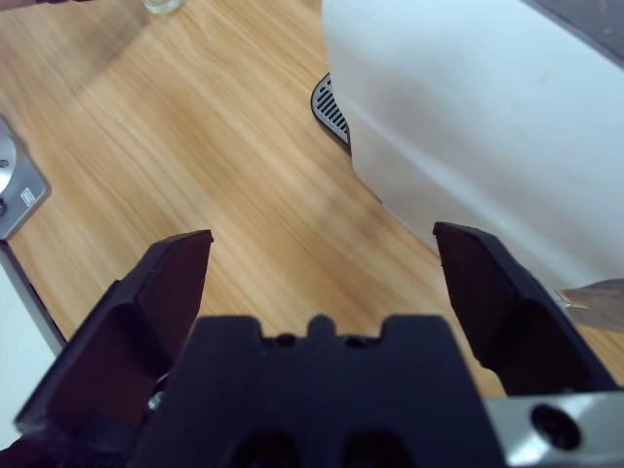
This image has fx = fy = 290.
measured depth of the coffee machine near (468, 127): 129mm
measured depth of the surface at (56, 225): 369mm
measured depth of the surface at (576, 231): 124mm
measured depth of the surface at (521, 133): 114mm
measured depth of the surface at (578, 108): 96mm
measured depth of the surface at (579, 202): 114mm
